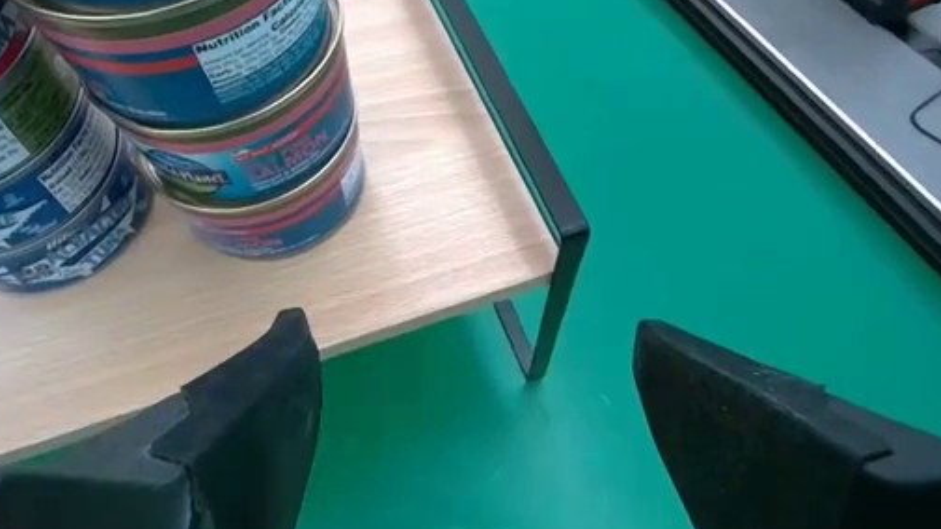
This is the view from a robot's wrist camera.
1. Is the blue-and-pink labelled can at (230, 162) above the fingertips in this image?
Yes.
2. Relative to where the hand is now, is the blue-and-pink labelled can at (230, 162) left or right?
Left.
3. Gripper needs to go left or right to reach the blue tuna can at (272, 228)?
Left.
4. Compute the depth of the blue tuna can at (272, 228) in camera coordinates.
Approx. 22.9 cm.
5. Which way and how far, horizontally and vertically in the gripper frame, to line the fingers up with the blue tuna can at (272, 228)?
Left 7.0 cm, down 2.1 cm.
